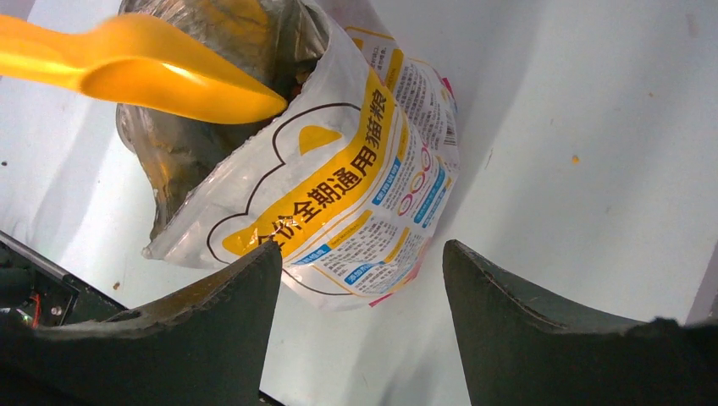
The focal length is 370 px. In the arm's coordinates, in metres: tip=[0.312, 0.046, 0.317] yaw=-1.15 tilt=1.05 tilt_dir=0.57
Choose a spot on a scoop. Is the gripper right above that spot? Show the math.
Scoop: pixel (144, 72)
Spot straight below the gripper: (411, 252)
Gap right in the image ≈ -0.122 m
Gap up in the image ≈ 0.096 m
Image right, in the arm's axes = (cos(yaw), sin(yaw)) = (cos(-1.15), sin(-1.15)) = (0.408, -0.913)
Image up, in the arm's axes = (-sin(yaw), cos(yaw)) = (0.913, 0.408)
Move = gap right * image right + gap up * image up = -0.122 * (0.408, -0.913) + 0.096 * (0.913, 0.408) = (0.038, 0.151) m
Target = tip + move = (0.312, 0.046) + (0.038, 0.151) = (0.350, 0.197) m
Length of the move = sqrt(0.038^2 + 0.151^2) = 0.156 m
Lined up (within 0.02 m)? 0.156 >= 0.02, so no
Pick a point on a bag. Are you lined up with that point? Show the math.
Bag: pixel (339, 194)
Spot straight below the gripper: (411, 252)
Gap right in the image ≈ -0.030 m
Gap up in the image ≈ 0.033 m
Image right, in the arm's axes = (cos(yaw), sin(yaw)) = (cos(-1.15), sin(-1.15)) = (0.408, -0.913)
Image up, in the arm's axes = (-sin(yaw), cos(yaw)) = (0.913, 0.408)
Move = gap right * image right + gap up * image up = -0.030 * (0.408, -0.913) + 0.033 * (0.913, 0.408) = (0.018, 0.041) m
Target = tip + move = (0.312, 0.046) + (0.018, 0.041) = (0.330, 0.087) m
Length of the move = sqrt(0.018^2 + 0.041^2) = 0.045 m
Lined up (within 0.02 m)? 0.045 >= 0.02, so no
